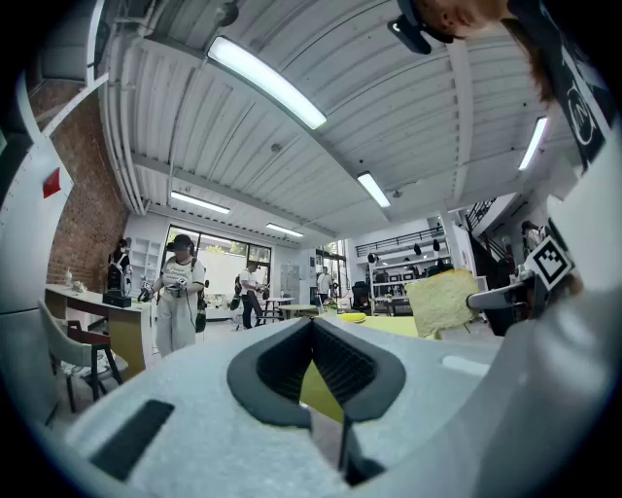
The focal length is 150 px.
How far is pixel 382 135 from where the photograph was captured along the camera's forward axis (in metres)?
1.665

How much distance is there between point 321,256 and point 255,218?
109.23 inches

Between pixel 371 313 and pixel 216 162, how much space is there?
4.483 m

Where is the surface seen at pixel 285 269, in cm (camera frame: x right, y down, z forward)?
(-92.8, 86.3, 515.9)

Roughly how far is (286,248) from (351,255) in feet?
8.363

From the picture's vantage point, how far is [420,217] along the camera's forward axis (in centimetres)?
347.4

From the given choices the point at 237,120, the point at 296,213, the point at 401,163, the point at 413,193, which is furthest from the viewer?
the point at 296,213

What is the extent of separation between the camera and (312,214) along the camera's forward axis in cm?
390.5

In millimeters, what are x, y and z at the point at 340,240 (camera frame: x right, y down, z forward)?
(1141, -200, 5577)

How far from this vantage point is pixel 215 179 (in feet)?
7.822

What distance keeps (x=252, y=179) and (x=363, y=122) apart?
2.093 metres

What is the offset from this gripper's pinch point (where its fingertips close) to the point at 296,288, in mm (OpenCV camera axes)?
(-542, 1549, 5258)

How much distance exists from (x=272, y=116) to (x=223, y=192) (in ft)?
5.827

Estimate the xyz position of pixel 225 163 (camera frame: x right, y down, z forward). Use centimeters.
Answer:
(-143.8, -138.8, 208.3)

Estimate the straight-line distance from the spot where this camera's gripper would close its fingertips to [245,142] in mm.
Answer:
2459

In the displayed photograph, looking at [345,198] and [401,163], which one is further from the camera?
[345,198]

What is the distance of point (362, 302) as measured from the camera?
12.376 ft

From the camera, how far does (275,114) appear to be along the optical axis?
124.6cm

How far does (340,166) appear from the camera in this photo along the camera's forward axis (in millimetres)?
2008

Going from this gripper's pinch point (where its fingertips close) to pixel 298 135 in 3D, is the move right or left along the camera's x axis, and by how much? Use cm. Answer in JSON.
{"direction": "left", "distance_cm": 17.7}

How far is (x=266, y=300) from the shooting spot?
3167 mm

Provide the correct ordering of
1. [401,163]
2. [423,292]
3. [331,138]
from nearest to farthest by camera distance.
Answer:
1. [423,292]
2. [331,138]
3. [401,163]

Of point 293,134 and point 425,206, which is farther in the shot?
point 425,206

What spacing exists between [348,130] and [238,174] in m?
1.979

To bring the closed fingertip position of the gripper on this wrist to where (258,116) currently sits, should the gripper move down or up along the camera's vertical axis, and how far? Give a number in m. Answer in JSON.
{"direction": "up", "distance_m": 1.671}

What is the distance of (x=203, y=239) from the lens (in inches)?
156.06

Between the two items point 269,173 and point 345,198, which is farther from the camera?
point 345,198
